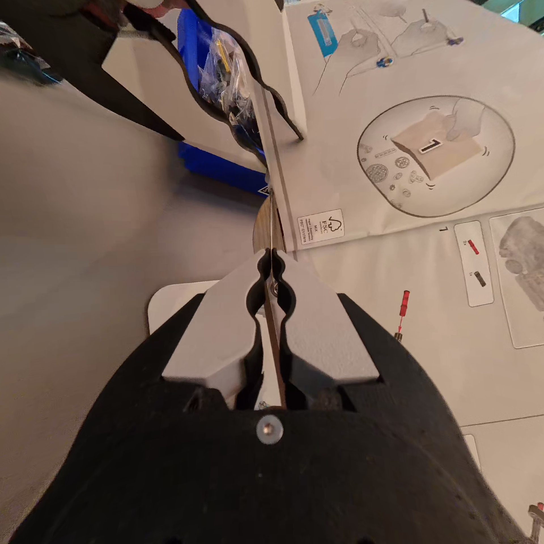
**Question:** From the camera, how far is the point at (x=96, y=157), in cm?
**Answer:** ~23.8 centimeters.

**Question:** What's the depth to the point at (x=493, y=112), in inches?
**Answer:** ~5.0 inches.

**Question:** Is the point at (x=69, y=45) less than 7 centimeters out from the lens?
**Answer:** No.

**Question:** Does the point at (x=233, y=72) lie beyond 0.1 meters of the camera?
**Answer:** Yes.

